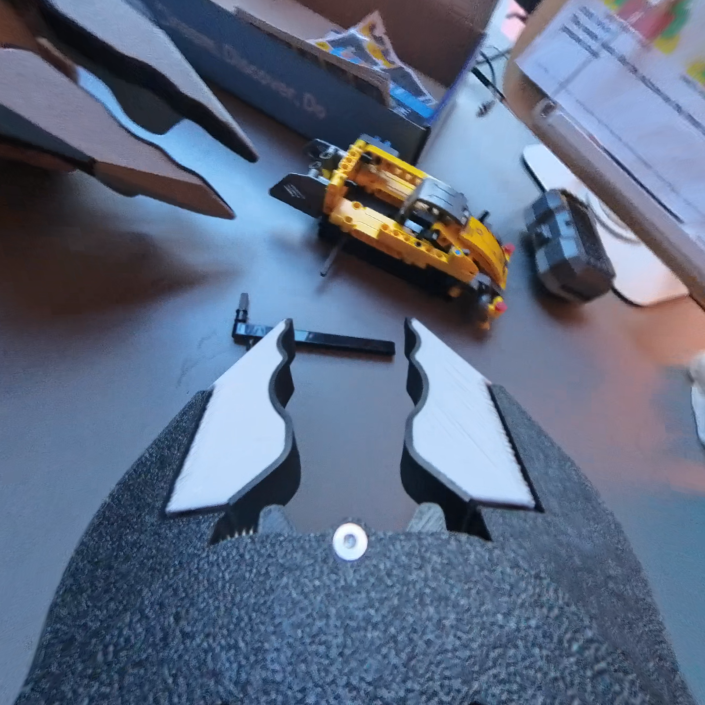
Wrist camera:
### distance from camera to the point at 253,357?
[a] 11cm
[b] 18cm
[a]

### What's the camera's distance to the point at 595,48?
[a] 23cm
[b] 12cm
[a]

### What's the difference between how far the point at 312,62 is and how far the point at 484,437 is from the camera?
[a] 14cm
[b] 7cm
[c] 30cm
[d] 63cm
[a]

### When you look at this picture and think about how far things are from the camera, which would you say is nearer, the point at 306,335 or the point at 427,399?
[a] the point at 427,399
[b] the point at 306,335
[a]

### At what distance from the camera does the point at 576,279 appear?
[a] 84cm
[b] 36cm
[c] 55cm
[d] 23cm
[d]

